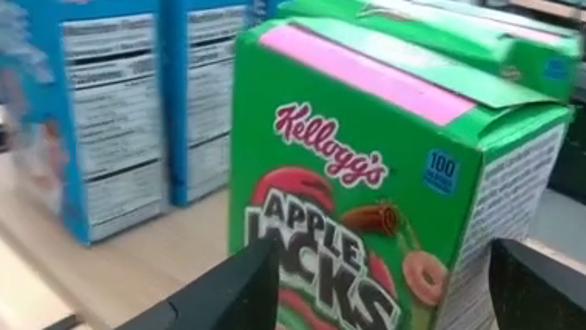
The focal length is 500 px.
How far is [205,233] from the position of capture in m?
0.253

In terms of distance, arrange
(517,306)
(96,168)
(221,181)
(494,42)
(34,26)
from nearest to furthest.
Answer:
(517,306), (494,42), (34,26), (96,168), (221,181)

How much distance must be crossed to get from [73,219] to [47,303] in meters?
0.203

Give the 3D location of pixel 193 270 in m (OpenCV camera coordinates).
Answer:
(-0.044, 0.047, 0.227)

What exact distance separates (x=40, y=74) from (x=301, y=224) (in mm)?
141

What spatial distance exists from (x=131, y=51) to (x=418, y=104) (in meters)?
0.148

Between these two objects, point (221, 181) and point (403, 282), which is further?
point (221, 181)

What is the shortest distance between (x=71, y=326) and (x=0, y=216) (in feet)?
0.533

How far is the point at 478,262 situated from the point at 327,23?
0.072m

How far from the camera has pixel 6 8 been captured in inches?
8.29

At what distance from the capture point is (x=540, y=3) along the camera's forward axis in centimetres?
254.0

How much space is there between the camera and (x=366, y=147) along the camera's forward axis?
0.351ft

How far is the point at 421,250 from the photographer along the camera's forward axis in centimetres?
10.5

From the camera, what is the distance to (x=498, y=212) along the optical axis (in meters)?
0.103

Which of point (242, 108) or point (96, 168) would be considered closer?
point (242, 108)

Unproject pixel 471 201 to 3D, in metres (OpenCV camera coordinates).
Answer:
(0.035, 0.007, 0.094)

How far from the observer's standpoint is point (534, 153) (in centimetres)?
10.2

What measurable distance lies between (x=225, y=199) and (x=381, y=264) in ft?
0.584

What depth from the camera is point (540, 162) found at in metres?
0.107

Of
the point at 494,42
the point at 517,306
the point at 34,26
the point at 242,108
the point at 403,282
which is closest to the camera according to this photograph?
the point at 517,306

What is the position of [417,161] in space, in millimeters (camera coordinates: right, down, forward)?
(25, -1, 99)

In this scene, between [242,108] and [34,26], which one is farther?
[34,26]

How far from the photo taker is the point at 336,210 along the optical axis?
11.7 cm
